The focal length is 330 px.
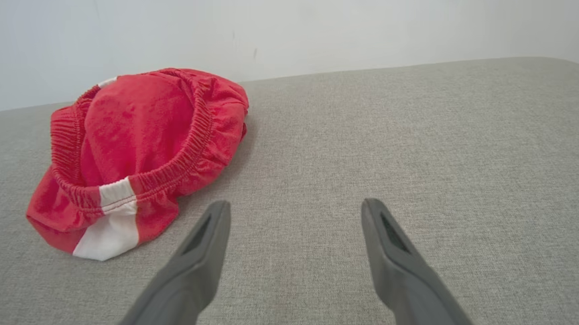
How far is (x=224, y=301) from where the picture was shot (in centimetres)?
18.5

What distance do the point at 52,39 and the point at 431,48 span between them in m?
0.71

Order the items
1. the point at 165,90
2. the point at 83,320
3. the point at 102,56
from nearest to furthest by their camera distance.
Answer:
1. the point at 83,320
2. the point at 165,90
3. the point at 102,56

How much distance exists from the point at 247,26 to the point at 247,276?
1.718 ft

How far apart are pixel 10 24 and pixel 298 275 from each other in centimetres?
78.9

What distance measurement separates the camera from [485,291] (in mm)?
163

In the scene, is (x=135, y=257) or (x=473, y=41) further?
(x=473, y=41)

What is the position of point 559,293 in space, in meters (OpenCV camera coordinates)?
(0.143, 0.068, 0.155)

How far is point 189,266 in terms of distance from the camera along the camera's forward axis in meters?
0.08

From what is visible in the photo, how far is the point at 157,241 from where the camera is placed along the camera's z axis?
22.7cm

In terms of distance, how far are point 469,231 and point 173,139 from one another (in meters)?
0.20

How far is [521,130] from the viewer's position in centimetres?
26.9

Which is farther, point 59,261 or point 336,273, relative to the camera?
point 59,261

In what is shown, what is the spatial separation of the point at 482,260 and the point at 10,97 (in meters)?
0.94

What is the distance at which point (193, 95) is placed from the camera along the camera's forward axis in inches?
9.95

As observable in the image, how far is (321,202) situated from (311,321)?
0.09 m

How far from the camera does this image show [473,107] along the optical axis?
1.018ft

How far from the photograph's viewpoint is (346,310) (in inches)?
6.64

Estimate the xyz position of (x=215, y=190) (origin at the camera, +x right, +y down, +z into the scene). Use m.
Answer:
(-0.057, 0.022, 0.257)

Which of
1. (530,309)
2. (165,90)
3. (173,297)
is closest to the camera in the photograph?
(173,297)

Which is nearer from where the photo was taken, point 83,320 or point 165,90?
point 83,320

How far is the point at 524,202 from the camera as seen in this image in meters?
0.20

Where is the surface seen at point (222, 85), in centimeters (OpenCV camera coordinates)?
(-5.6, -6.4, 28.9)
